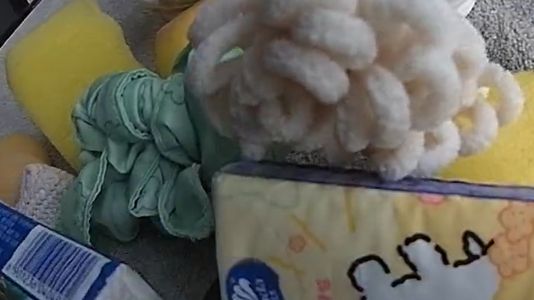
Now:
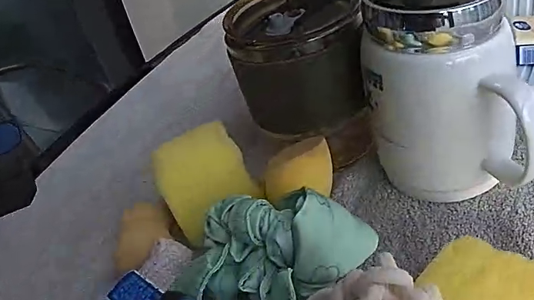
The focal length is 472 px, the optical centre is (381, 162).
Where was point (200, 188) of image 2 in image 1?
[71, 88]
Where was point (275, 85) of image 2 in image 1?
out of view
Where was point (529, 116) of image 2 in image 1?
out of view
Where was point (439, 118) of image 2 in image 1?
out of view
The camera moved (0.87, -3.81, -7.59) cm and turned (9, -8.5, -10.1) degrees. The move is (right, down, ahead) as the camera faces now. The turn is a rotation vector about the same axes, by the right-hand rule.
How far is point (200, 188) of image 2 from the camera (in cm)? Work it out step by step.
Match in image 1: (71, 88)
Lens distortion: too large to triangulate
Depth ~ 25.5 cm
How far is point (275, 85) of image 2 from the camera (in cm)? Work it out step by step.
Match in image 1: out of view, so can't triangulate
Depth ~ 26.0 cm
